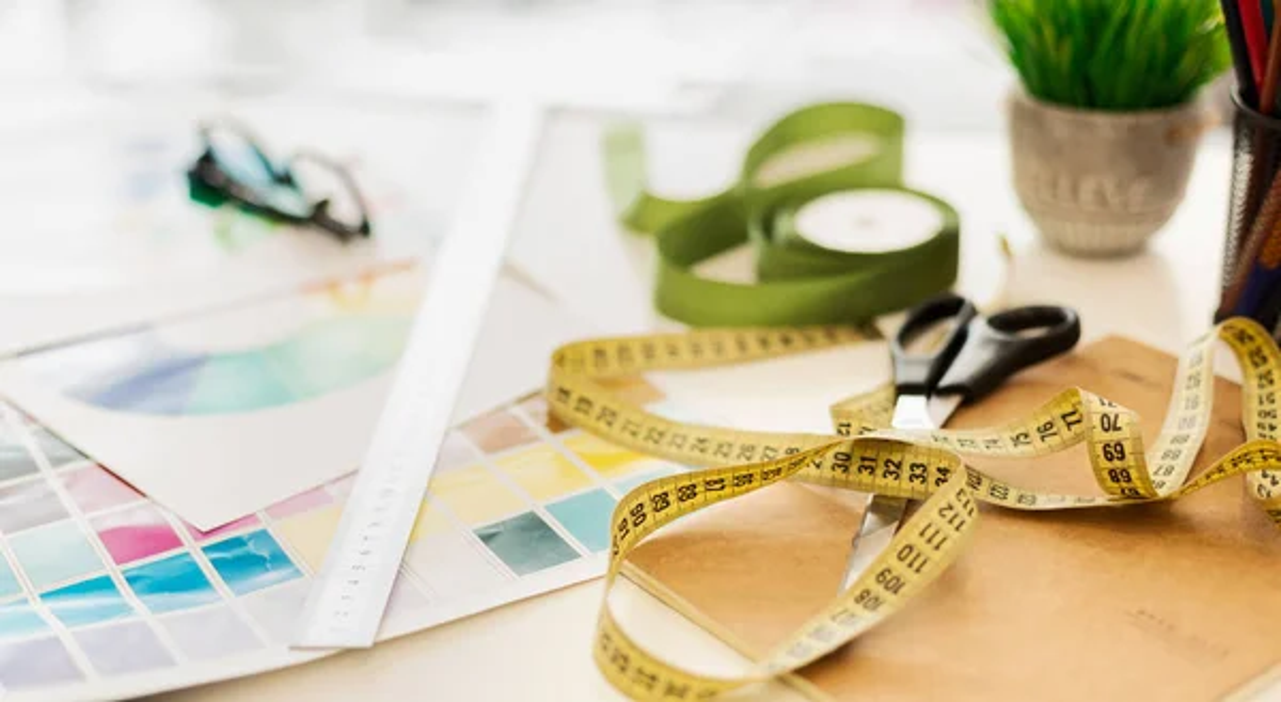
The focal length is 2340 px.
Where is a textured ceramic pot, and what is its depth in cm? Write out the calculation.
Pixel: (1100, 171)
Opposite edges: (1015, 173), (1190, 169)
Size in the image = sqrt((1190 - 1015)^2 + (173 - 169)^2) = 175 px
Real size: about 9.7 cm
Depth = focal length * real size / size in the image = 2340 * 9.7 / 175 = 129.7 cm
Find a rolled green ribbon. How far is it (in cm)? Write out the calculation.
Pixel: (776, 227)
Opposite edges: (622, 218), (959, 227)
Size in the image = sqrt((959 - 622)^2 + (227 - 218)^2) = 337 px
Real size: about 19.2 cm
Depth = focal length * real size / size in the image = 2340 * 19.2 / 337 = 133.3 cm
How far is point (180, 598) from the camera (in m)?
1.04
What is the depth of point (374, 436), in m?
1.16
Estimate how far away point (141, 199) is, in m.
1.41
